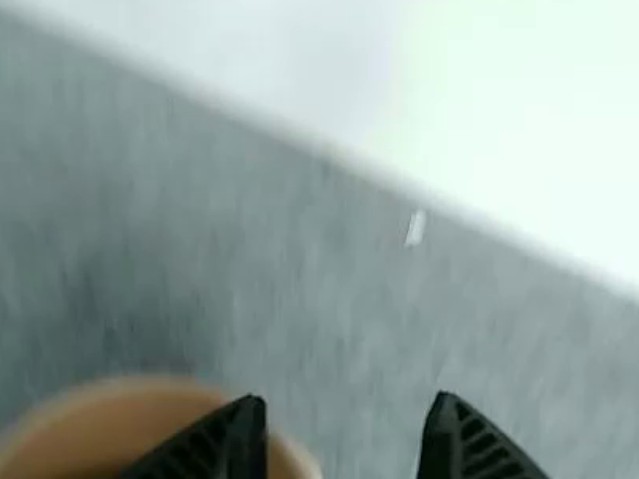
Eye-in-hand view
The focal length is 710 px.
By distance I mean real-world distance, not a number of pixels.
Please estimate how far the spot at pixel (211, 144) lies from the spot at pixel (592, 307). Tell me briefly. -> Approximately 25.6 centimeters.
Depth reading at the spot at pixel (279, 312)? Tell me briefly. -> Roughly 39.8 centimeters.
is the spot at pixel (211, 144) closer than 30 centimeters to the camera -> no
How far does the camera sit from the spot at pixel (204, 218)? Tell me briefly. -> Somewhere near 43.2 centimeters.
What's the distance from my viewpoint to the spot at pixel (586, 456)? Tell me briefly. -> Estimated at 36.3 centimeters.
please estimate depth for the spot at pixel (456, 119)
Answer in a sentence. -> The camera is 40.9 centimeters from the spot at pixel (456, 119).
